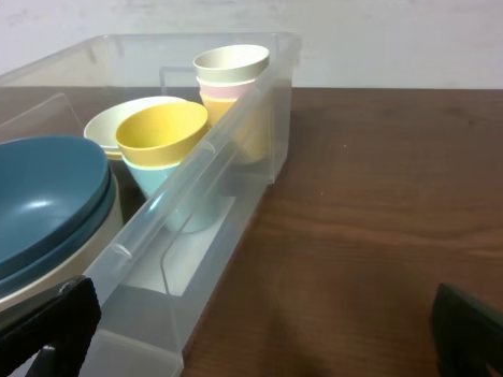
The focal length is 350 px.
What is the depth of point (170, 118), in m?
0.298
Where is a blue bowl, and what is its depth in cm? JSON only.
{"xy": [8, 199], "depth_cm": 30.8}
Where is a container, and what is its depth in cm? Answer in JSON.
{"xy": [156, 270], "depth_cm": 16.8}
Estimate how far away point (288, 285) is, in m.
0.276
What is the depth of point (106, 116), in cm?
39.4
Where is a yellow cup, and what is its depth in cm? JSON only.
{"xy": [160, 133], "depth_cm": 29.9}
